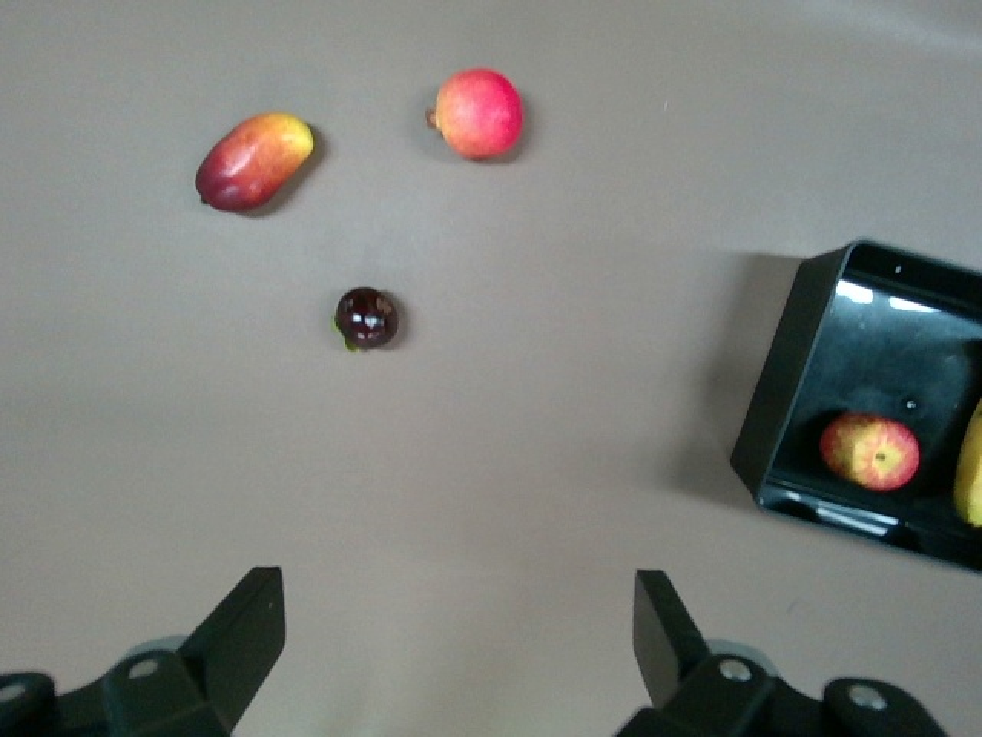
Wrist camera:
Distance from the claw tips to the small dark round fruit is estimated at 42.5 cm.
